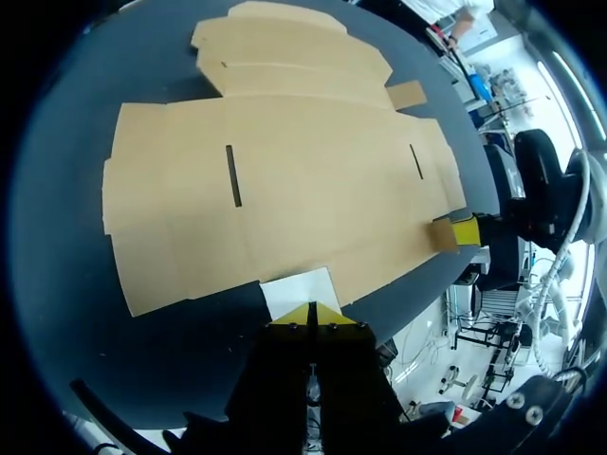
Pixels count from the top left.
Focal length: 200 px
Point <264, 308> nearer to the lens than point <399, 246>? Answer yes or no.
Answer:
yes
depth of point <198, 183>
Use a full sentence.
Answer:
The depth at point <198, 183> is 4.2 inches.
Which object has the greater depth, point <427, 358> or point <286, 118>? Use a full sentence.
Answer:
Between point <286, 118> and point <427, 358>, the one that lies farther from the camera is point <427, 358>.
Give the depth of point <403, 322> relative to the camera. Use a full sentence.
Answer:
Point <403, 322> appears at a camera distance of 6.6 inches.
What's the depth of point <451, 301> in this frame? Use a full sentence.
Answer:
In camera coordinates, point <451, 301> has a depth of 50.3 inches.
Based on this photo, what's the distance between point <399, 246> and point <286, 118>? Use a full sentence.
Answer:
Going straight from point <399, 246> to point <286, 118> covers 5.8 inches.
